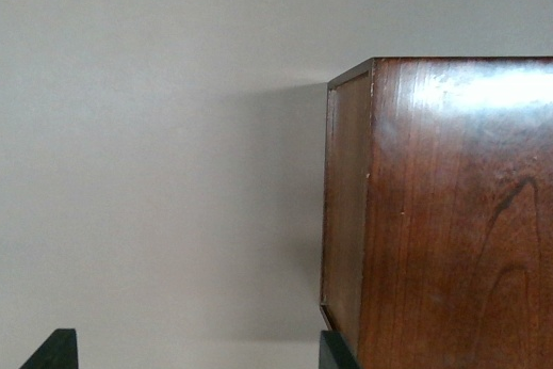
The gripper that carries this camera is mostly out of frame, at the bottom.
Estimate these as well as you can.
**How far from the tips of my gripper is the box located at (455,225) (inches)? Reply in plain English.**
From the end effector fingertips to the box located at (455,225) it is 13.7 inches.

